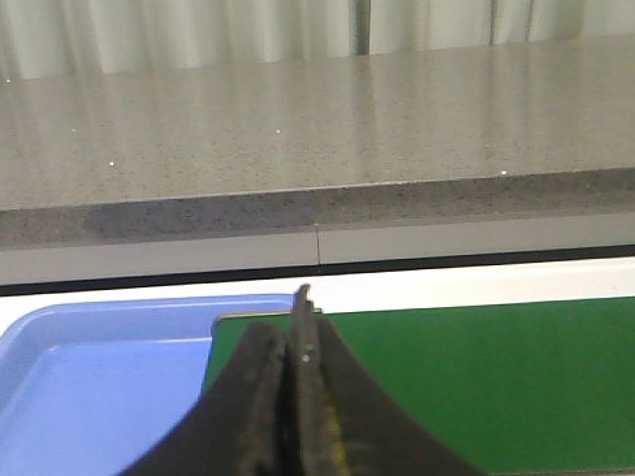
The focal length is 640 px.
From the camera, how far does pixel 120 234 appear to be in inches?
24.25

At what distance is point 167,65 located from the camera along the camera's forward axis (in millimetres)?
1094

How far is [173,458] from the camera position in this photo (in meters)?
0.074

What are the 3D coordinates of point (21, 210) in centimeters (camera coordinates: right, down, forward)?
(-28.3, -2.7, 59.9)

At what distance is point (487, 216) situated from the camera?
617 mm

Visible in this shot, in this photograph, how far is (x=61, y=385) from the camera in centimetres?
50.5

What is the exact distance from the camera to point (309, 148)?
27.61 inches

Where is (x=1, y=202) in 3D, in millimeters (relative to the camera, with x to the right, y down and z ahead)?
(-310, -35, 615)

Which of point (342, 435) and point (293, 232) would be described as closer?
point (342, 435)

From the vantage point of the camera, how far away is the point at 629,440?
33.9 centimetres

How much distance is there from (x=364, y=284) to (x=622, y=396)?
28.6cm

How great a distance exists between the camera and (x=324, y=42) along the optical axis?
107.3cm

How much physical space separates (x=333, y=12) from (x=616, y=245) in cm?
62.0

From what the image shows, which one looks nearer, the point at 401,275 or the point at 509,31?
the point at 401,275

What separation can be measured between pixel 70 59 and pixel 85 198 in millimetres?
581

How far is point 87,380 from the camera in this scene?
50.8 centimetres

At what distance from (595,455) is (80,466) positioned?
0.315 m

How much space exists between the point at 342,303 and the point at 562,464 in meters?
0.289

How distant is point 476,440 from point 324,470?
0.293 meters

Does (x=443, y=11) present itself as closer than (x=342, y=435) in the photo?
No

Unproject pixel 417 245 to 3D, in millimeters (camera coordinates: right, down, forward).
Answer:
(97, 7, 632)

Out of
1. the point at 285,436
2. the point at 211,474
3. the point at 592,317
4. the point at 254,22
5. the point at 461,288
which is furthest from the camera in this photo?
the point at 254,22

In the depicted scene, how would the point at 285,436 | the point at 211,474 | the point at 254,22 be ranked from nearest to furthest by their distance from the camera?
the point at 211,474 → the point at 285,436 → the point at 254,22
